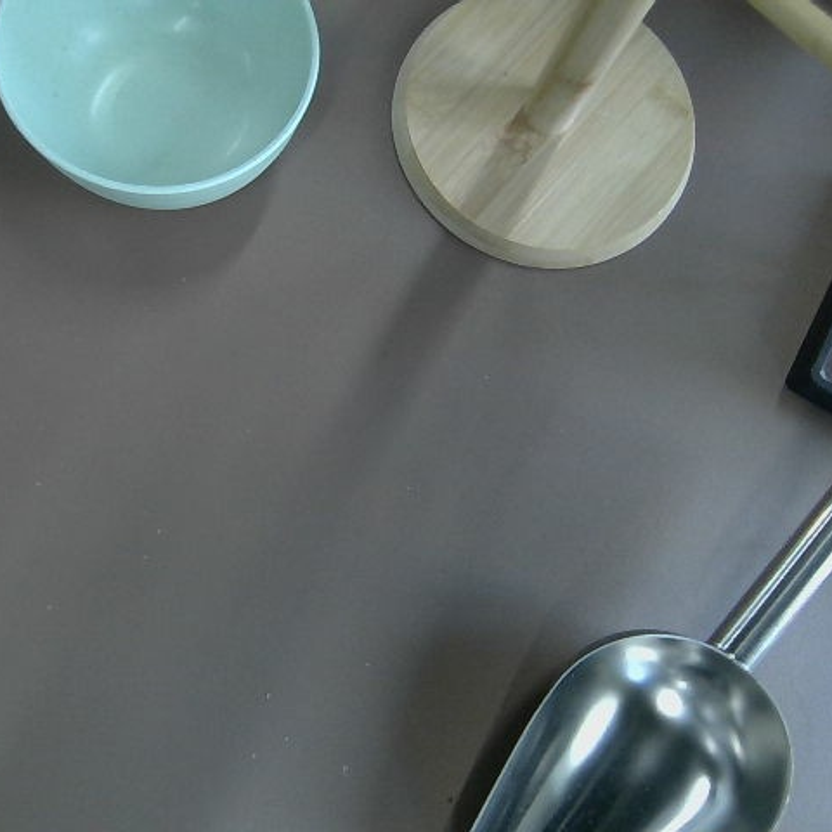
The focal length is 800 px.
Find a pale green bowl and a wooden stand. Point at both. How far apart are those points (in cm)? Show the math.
Pale green bowl: pixel (162, 103), depth: about 37.9 cm
Wooden stand: pixel (543, 122), depth: about 37.6 cm
Difference in the image plane: about 18.0 cm
Depth difference = 37.9 - 37.6 = 0.3 cm
Straight-line distance = sqrt(difference in the image plane^2 + depth difference^2) = sqrt(18.0^2 + 0.3^2) = 18.0 cm
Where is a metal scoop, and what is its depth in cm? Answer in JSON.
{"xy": [659, 735], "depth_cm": 32.4}
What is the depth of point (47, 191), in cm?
37.3
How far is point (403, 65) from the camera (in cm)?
39.9
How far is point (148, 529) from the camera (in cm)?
34.4
